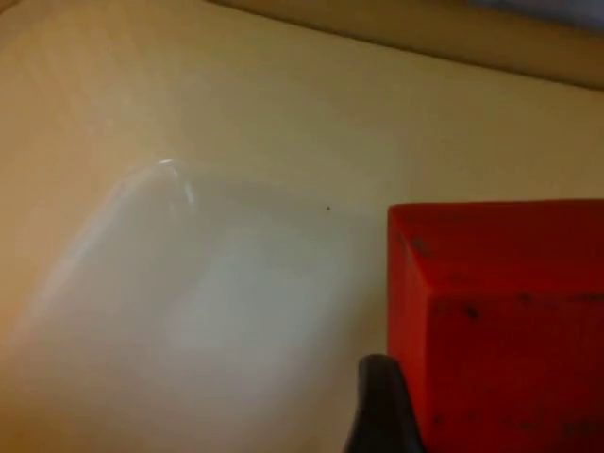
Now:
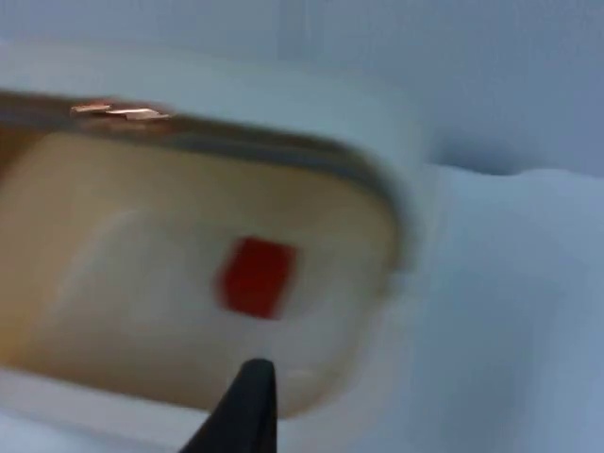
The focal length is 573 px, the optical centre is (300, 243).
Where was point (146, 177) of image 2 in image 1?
[218, 97]
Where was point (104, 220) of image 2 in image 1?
[141, 158]
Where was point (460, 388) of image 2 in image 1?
out of view
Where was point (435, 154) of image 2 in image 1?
out of view
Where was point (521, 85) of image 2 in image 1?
out of view
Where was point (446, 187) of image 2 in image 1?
out of view
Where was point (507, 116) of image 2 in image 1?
out of view
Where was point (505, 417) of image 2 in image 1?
out of view
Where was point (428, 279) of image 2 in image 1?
out of view
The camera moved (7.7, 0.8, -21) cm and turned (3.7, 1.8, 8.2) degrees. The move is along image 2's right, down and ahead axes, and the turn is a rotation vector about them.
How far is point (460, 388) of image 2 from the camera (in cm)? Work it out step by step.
Same point in image 1: out of view, so can't triangulate
Depth ~ 46.4 cm
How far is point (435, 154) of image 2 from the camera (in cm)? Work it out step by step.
Same point in image 1: out of view, so can't triangulate
Depth ~ 63.5 cm
